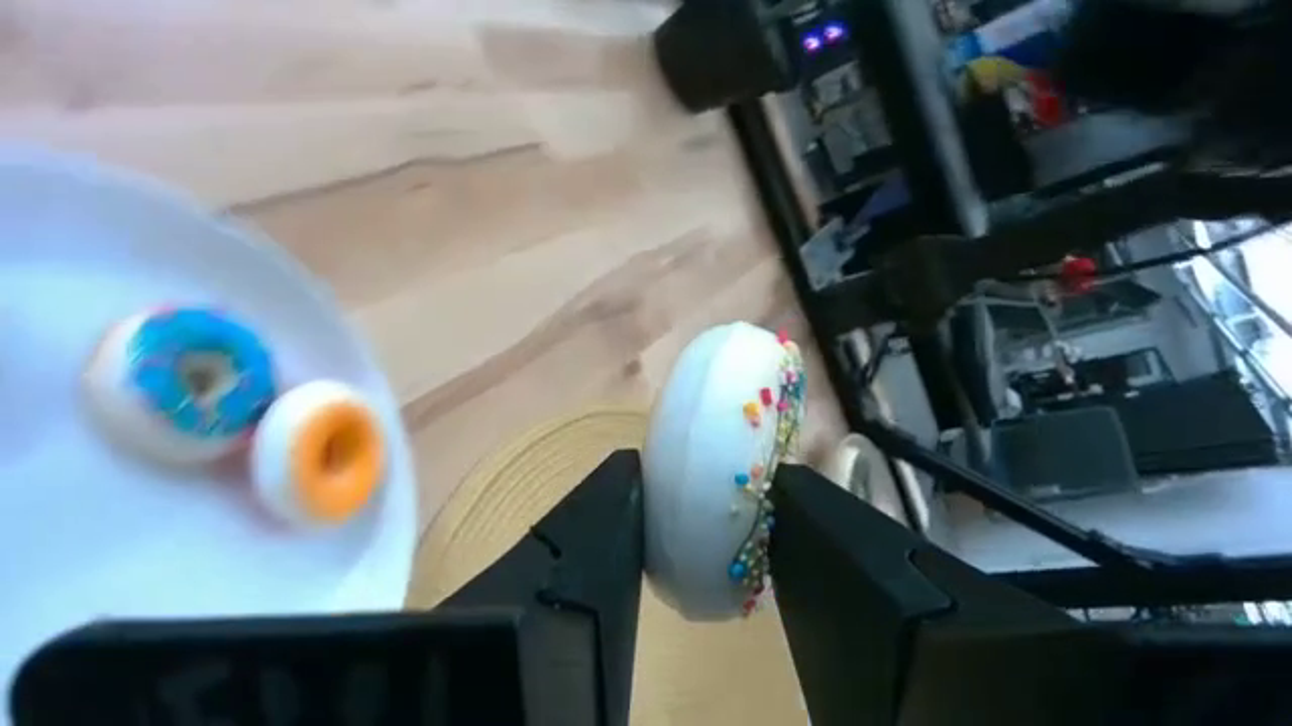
(1) Tell me if the white sprinkled donut is wider than 0.9 cm. True or false?
Solution: True.
(2) Give an estimate of the overall length of the white sprinkled donut. Measure in centimeters.
Solution: 4.5
(3) How far off is the white sprinkled donut from whoever took this picture, in centimeters?
Solution: 9.2
